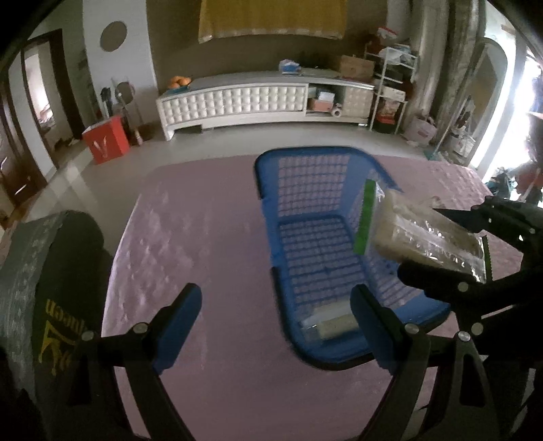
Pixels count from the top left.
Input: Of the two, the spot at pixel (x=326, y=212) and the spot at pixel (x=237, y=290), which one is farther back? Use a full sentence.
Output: As for the spot at pixel (x=326, y=212) and the spot at pixel (x=237, y=290), the farther away is the spot at pixel (x=326, y=212).
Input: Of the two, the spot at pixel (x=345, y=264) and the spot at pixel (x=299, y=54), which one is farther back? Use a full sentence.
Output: As for the spot at pixel (x=345, y=264) and the spot at pixel (x=299, y=54), the farther away is the spot at pixel (x=299, y=54).
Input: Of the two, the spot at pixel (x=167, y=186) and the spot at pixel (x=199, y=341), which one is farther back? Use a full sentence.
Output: As for the spot at pixel (x=167, y=186) and the spot at pixel (x=199, y=341), the farther away is the spot at pixel (x=167, y=186).
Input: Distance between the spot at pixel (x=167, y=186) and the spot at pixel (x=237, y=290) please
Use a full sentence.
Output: In the real scene, the spot at pixel (x=167, y=186) and the spot at pixel (x=237, y=290) are separated by 28.8cm, point to point.
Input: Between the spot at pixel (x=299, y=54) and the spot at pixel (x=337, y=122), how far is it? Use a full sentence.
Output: The Euclidean distance from the spot at pixel (x=337, y=122) to the spot at pixel (x=299, y=54) measures 68.2cm.
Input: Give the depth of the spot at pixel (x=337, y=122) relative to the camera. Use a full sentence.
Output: Seen from the camera, the spot at pixel (x=337, y=122) lies at a depth of 155.5cm.
